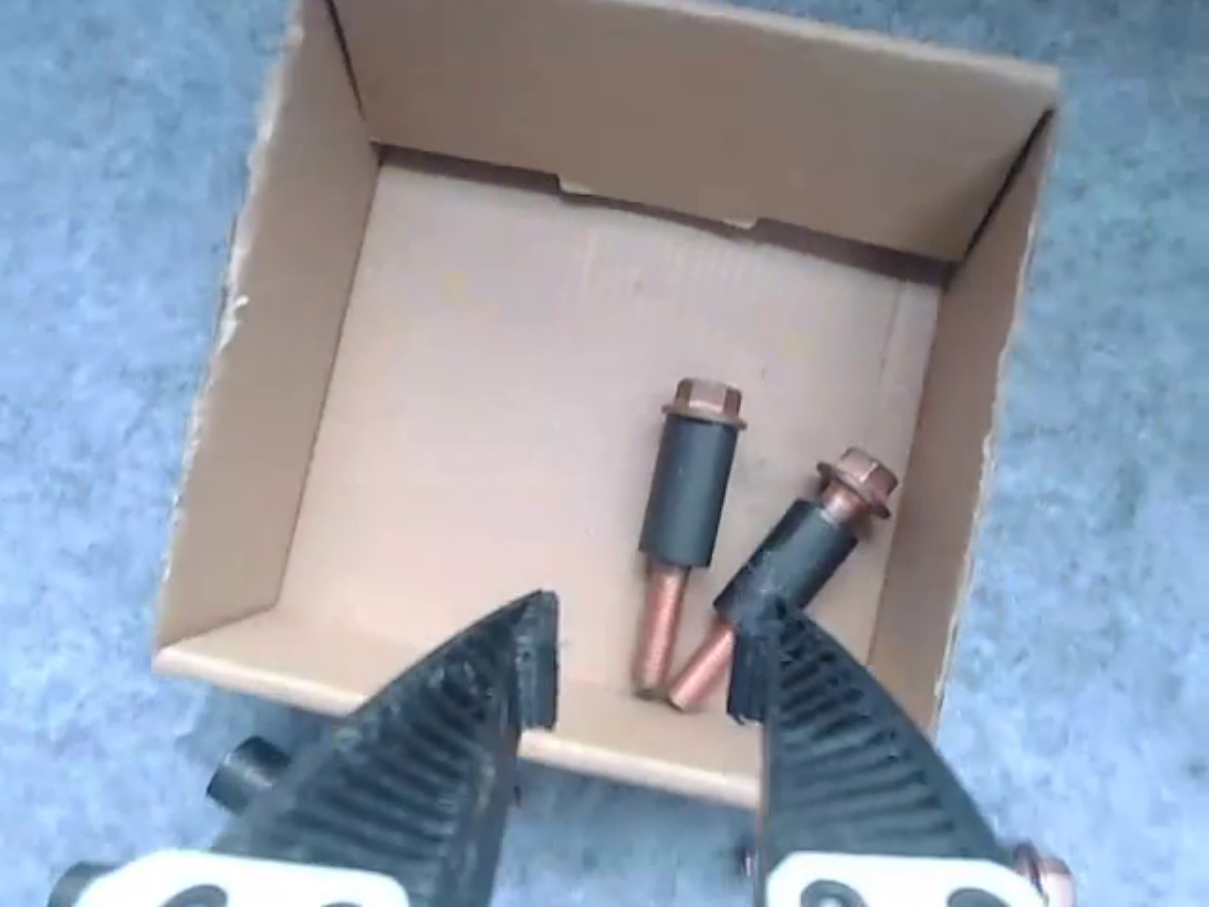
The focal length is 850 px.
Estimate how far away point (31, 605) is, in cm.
22.3
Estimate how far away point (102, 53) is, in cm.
23.1
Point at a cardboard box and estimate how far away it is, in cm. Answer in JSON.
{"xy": [635, 197], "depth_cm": 21.3}
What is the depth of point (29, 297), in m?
0.228
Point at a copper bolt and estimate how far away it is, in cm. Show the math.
Location: (665, 581)
Endpoints: (644, 697), (670, 565)
Apparent size = √((670 - 644)² + (697 - 565)²) = 135 px
Real size ≈ 3.4 cm
Depth = focal length × real size / apparent size = 850 × 3.4 / 135 = 21.4 cm
